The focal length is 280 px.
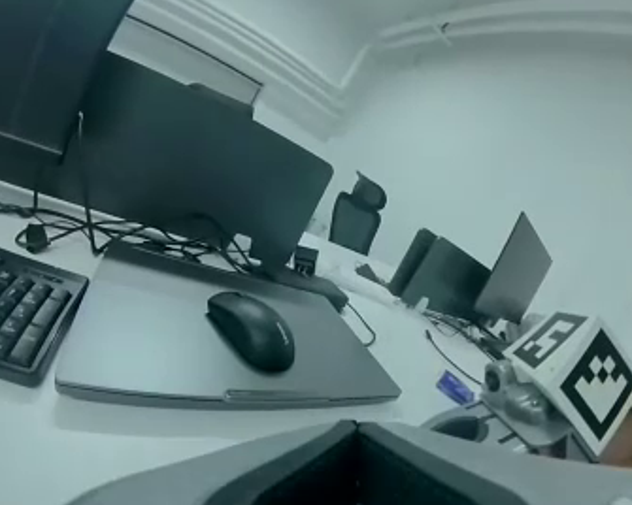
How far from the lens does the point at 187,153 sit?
45.1 cm

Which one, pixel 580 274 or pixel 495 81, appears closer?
pixel 580 274

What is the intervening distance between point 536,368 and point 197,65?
3937 millimetres

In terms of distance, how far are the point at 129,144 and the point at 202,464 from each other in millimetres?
488

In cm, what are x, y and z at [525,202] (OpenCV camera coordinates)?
(133.7, -35.8, 154.6)

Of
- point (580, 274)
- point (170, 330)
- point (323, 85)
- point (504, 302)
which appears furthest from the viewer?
point (323, 85)

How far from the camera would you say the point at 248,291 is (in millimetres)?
404

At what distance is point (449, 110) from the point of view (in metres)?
2.239

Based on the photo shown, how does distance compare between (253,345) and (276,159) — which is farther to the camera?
(276,159)

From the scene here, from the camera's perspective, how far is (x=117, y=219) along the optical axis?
44.3 cm

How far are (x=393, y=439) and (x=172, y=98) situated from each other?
0.511m

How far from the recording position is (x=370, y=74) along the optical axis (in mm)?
3292

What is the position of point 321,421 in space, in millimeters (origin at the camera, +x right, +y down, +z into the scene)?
(2, 171, 259)

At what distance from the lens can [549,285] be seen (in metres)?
1.299

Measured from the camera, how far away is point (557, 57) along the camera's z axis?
151.8 cm

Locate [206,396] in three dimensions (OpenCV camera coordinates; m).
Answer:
(-0.091, 0.113, 0.207)

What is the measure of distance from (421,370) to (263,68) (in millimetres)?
3623

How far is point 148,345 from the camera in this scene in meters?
0.224

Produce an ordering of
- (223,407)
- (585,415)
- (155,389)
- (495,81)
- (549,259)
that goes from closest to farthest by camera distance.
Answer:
1. (585,415)
2. (155,389)
3. (223,407)
4. (549,259)
5. (495,81)

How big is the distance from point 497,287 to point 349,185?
2.373 metres

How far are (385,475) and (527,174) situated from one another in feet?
6.971

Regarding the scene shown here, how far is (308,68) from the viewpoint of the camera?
283.7 cm
